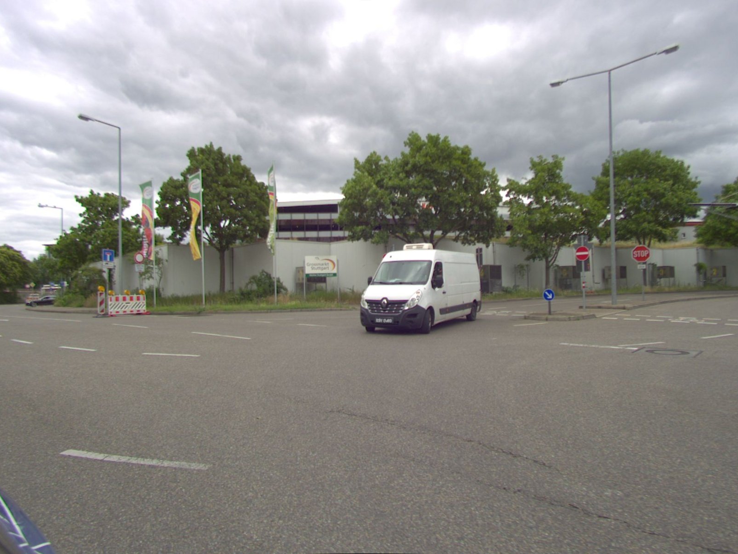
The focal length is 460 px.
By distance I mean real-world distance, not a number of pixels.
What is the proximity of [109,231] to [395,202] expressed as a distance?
80.4 ft

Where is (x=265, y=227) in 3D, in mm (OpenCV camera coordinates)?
(-7058, -3286, 31294)

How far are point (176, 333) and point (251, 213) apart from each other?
1798cm

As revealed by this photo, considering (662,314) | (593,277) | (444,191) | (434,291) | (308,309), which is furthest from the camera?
(593,277)

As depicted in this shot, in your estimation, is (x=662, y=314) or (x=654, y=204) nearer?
(x=662, y=314)

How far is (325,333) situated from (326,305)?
11372mm

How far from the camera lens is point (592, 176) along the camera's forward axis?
42.8 m

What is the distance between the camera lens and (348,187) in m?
27.6

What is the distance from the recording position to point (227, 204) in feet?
100

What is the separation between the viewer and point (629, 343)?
9693mm

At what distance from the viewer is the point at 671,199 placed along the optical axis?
3882cm

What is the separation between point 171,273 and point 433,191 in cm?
2010

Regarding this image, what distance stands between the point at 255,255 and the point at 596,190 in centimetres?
3154

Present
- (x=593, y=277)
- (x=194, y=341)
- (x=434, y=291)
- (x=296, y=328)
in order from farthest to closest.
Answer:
(x=593, y=277)
(x=296, y=328)
(x=434, y=291)
(x=194, y=341)

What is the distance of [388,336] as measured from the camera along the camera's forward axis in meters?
12.0

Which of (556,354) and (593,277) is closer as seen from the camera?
(556,354)

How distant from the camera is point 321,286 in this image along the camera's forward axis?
31.4 meters

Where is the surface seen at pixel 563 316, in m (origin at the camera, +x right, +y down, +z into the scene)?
(6.66, 1.32, 15.73)

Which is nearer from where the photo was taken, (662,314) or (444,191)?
(662,314)

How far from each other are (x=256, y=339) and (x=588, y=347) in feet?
25.0

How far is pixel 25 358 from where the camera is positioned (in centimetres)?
939

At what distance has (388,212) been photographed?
87.1ft

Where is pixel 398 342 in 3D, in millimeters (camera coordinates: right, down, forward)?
(665, 1460, 10519)
